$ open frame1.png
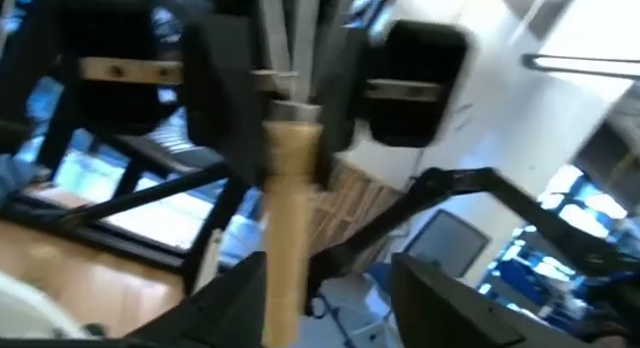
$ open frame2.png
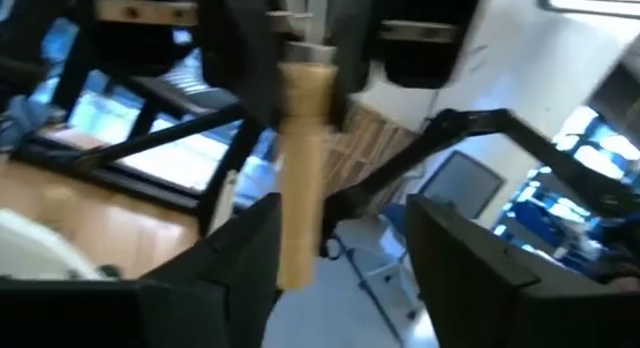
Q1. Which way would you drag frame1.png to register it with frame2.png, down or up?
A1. up

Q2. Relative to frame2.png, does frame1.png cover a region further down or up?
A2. up

